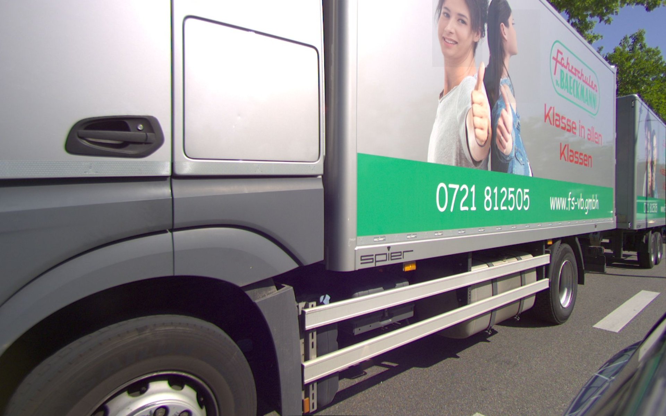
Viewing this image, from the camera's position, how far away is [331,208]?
85.3 inches

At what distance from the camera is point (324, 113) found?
1678mm

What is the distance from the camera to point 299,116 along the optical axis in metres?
1.58

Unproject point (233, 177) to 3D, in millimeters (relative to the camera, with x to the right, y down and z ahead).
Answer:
(-465, -125, 1693)

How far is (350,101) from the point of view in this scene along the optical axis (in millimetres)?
2005

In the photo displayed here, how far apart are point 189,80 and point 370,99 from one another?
0.95m

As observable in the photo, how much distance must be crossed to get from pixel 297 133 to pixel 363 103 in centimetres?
65

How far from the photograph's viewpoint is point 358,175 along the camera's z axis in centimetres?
192

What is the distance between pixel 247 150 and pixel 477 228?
201cm

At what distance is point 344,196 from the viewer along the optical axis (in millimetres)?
1854

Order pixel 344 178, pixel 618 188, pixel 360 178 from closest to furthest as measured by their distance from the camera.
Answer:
pixel 360 178, pixel 344 178, pixel 618 188

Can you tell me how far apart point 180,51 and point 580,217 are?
498 centimetres

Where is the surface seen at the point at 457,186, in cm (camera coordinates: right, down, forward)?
(102, -13, 273)

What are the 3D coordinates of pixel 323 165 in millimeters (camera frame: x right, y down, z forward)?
(-30, -216, 2001)

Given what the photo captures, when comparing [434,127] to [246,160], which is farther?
[434,127]

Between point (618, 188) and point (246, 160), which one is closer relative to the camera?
point (246, 160)

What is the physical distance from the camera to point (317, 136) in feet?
5.44

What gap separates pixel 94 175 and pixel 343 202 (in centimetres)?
112

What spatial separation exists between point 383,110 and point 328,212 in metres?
0.70

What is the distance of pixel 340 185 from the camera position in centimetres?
200

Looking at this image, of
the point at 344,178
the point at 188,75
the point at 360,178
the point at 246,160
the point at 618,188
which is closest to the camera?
the point at 188,75

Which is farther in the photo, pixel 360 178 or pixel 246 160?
pixel 360 178

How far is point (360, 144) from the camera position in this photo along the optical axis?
2.08 m
